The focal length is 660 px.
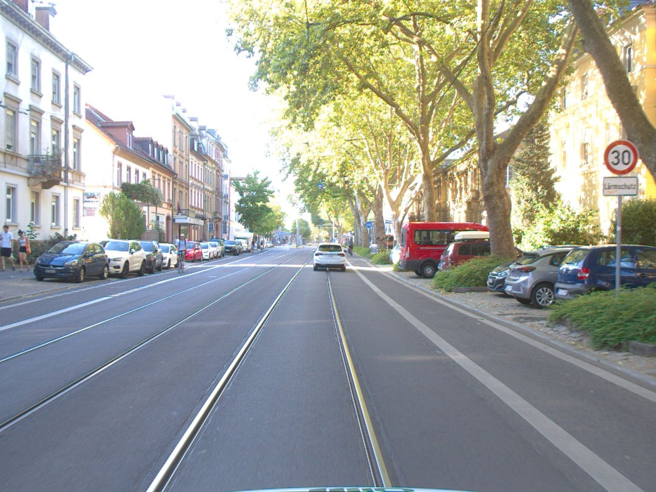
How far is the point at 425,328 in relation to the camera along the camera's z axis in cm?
1225

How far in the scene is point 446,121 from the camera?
4485cm

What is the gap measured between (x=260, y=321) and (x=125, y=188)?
42.6 m

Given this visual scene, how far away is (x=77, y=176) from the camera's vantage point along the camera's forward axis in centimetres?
4195

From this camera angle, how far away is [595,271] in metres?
13.9

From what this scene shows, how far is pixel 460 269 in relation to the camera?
23252mm

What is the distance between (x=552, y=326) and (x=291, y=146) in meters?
54.4

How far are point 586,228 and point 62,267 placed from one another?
26793mm

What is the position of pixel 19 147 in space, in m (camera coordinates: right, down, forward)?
(-15.80, -4.82, 33.86)

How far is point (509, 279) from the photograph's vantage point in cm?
1747

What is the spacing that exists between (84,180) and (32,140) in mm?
6987

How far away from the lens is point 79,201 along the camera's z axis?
42.5 meters

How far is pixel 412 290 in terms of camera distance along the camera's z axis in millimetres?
22544

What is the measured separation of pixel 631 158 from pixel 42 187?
32.0 metres

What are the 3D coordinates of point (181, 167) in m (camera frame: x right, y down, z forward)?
(-17.33, -8.83, 78.15)

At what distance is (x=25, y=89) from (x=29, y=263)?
1092 cm

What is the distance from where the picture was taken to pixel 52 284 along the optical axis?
23610 mm

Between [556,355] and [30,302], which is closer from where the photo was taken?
[556,355]

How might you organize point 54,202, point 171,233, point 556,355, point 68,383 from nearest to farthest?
point 68,383
point 556,355
point 54,202
point 171,233

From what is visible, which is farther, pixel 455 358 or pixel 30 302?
pixel 30 302

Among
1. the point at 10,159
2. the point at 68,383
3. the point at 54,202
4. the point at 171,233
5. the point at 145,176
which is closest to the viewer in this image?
the point at 68,383

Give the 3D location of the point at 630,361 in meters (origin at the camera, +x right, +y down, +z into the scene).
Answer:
(4.32, 1.57, 9.48)

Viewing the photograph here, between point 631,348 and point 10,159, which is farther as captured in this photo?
point 10,159
